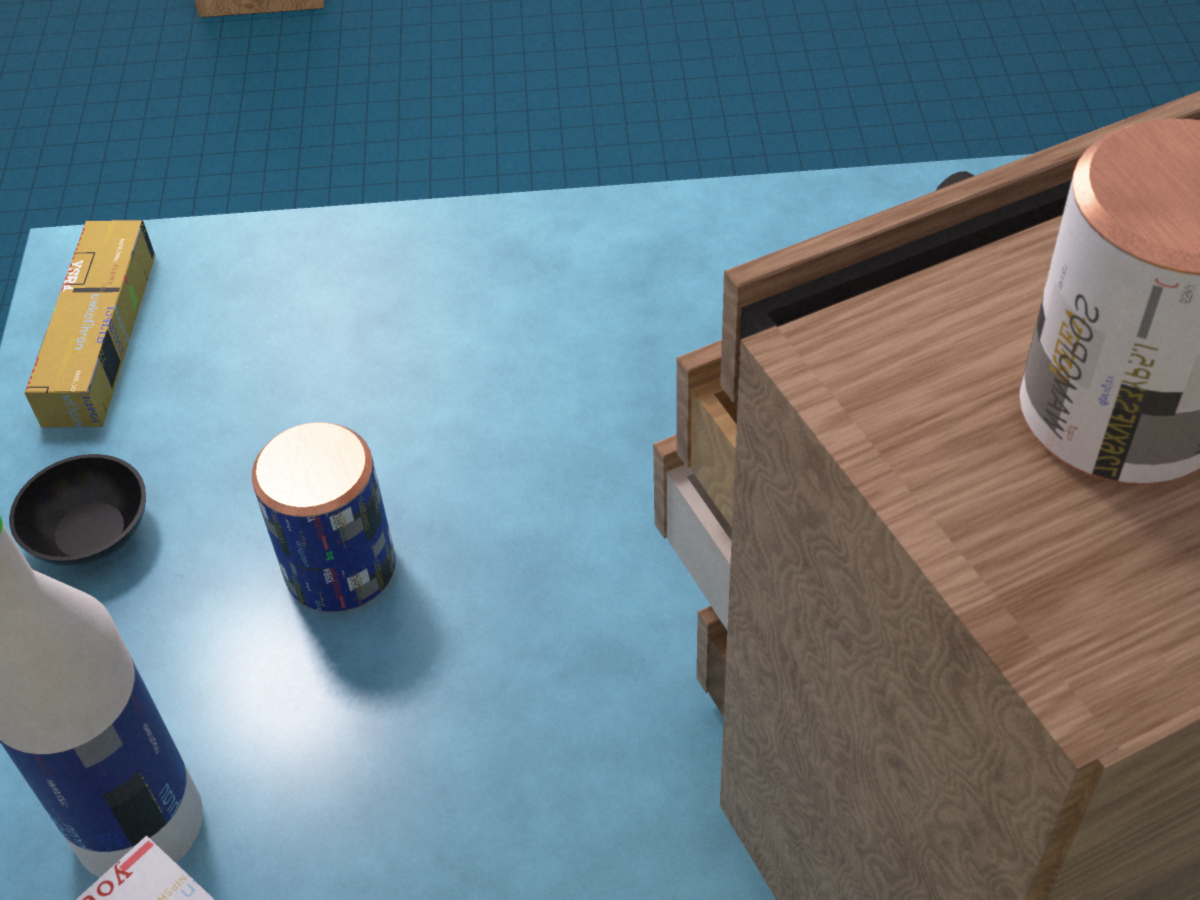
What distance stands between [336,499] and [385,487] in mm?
146

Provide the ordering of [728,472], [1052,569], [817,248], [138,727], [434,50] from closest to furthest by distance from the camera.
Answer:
[1052,569]
[817,248]
[728,472]
[138,727]
[434,50]

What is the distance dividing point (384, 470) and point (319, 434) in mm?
127

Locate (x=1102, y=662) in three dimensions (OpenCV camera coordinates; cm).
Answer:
(16.4, 6.9, 50.3)

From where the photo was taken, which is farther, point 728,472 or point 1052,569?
point 728,472

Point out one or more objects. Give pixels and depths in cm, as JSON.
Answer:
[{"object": "box", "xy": [91, 325], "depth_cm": 112.5}, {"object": "can", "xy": [325, 516], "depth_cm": 92.1}]

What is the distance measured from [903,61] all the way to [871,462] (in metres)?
1.919

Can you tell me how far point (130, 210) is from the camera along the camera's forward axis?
7.196 ft

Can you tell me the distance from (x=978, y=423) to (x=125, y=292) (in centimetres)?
77.7

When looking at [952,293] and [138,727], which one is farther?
[138,727]

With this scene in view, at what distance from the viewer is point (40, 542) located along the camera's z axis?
1.033 m

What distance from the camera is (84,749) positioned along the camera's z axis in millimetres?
776

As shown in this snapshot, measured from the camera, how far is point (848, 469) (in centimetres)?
55.9

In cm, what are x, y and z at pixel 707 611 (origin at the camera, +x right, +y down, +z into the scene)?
(6.1, 9.2, 88.0)

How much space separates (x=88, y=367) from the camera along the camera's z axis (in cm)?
109.8

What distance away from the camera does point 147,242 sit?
1209 millimetres

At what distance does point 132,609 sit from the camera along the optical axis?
3.306 feet

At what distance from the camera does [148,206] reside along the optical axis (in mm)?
2198
